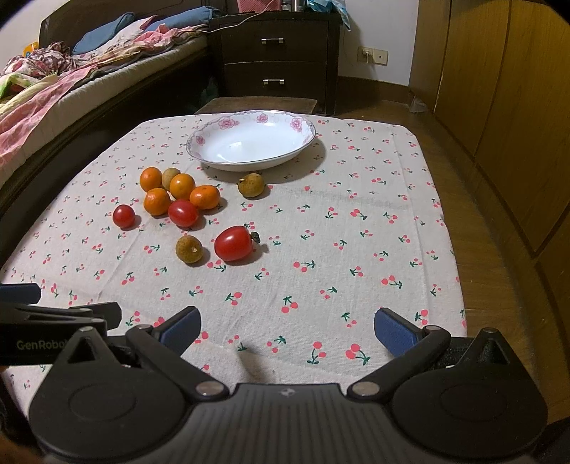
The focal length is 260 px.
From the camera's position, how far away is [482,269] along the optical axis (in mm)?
555

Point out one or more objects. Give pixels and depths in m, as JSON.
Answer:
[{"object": "dark drawer chest", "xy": [278, 60], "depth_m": 0.929}, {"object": "empty white floral dish", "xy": [251, 141], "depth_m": 0.387}]

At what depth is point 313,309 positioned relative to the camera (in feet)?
0.688

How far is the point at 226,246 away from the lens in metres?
0.230

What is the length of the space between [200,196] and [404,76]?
4.993 feet

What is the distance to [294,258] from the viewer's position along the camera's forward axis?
0.805ft

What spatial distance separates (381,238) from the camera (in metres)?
0.258

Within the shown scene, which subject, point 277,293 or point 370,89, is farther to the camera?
point 370,89

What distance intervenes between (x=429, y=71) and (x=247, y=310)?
1336 mm

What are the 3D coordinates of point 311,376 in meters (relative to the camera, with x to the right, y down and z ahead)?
(0.017, 0.090, 0.173)

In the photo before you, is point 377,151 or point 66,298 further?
point 377,151

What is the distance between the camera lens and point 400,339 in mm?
105

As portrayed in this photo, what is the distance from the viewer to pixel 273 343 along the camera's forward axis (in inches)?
7.52

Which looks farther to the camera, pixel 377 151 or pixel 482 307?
pixel 482 307

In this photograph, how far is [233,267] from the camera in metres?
0.239

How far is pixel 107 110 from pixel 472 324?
0.965 m

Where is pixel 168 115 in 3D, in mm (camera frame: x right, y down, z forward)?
(-391, -438, 732)

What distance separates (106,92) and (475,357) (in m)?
0.720
